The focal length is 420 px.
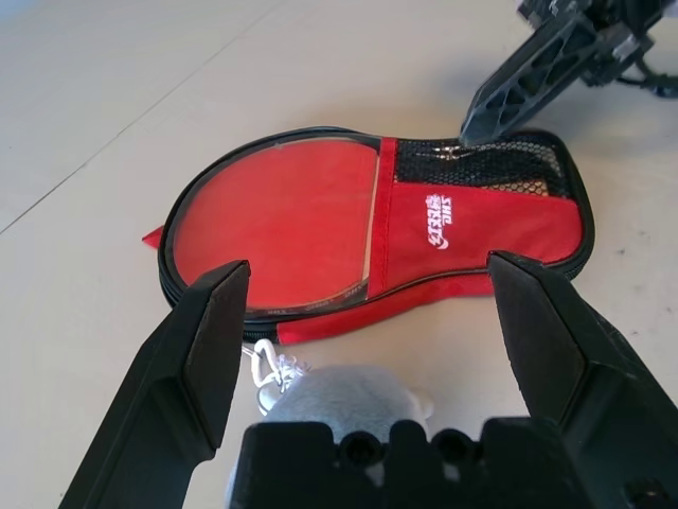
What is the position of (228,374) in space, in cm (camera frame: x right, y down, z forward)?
(-2.7, 2.9, 10.2)

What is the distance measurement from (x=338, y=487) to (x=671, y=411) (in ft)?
0.174

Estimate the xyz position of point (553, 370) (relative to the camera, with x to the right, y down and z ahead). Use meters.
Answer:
(0.044, 0.024, 0.086)

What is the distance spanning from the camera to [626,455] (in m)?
0.069

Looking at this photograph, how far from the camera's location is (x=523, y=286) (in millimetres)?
101

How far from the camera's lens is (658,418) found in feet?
0.208

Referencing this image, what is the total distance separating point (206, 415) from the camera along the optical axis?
8.6cm

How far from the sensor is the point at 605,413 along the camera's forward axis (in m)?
0.075

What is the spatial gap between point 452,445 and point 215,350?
5.6cm

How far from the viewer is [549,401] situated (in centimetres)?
8.6

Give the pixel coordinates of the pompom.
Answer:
(339, 399)

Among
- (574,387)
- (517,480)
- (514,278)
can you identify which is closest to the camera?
(517,480)

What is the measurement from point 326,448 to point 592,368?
0.050 metres

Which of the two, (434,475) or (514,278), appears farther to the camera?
(514,278)

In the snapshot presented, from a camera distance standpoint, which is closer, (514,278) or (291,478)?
(291,478)

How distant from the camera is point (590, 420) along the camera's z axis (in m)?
0.078

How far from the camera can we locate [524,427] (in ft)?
0.200
